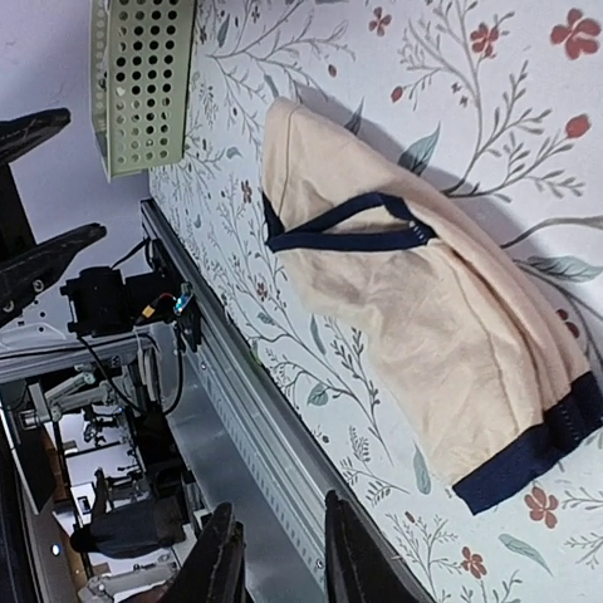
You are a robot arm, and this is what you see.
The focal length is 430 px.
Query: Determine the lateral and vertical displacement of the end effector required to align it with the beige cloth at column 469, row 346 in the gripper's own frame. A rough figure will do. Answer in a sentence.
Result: The horizontal and vertical correction to target the beige cloth is 65 mm right and 14 mm up.
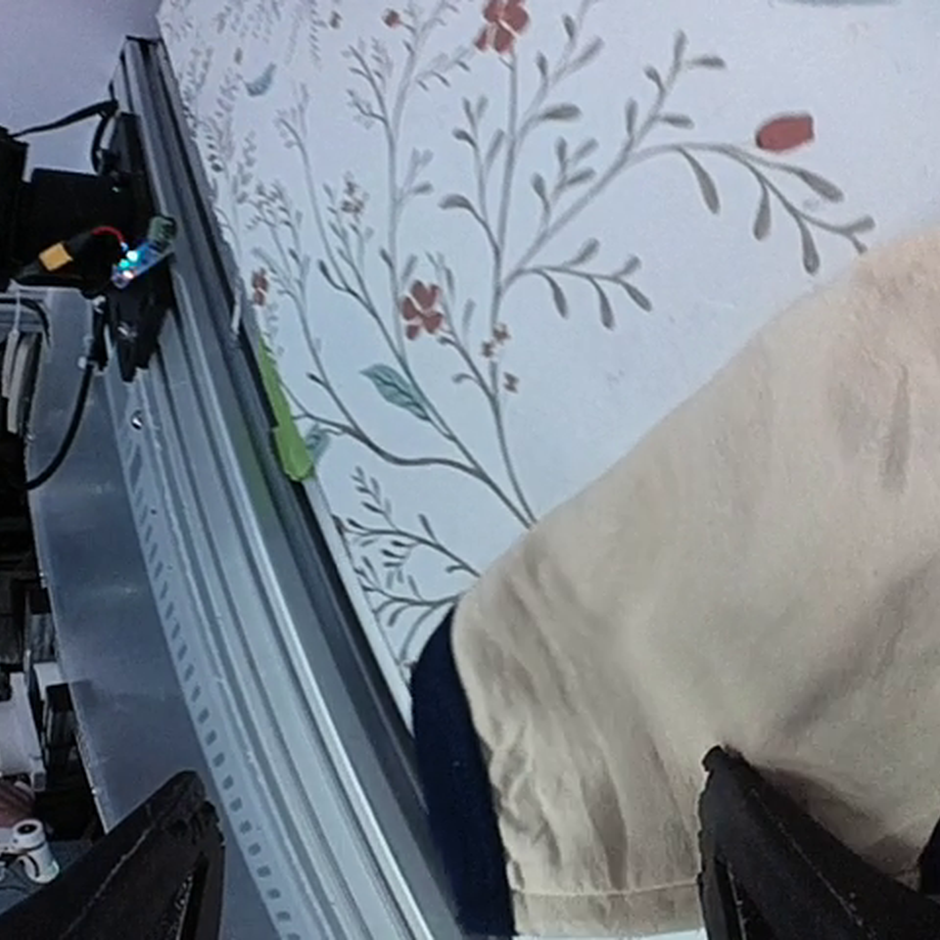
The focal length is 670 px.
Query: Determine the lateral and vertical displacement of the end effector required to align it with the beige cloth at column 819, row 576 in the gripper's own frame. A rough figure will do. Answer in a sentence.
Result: The horizontal and vertical correction to target the beige cloth at column 819, row 576 is 50 mm right and 38 mm up.
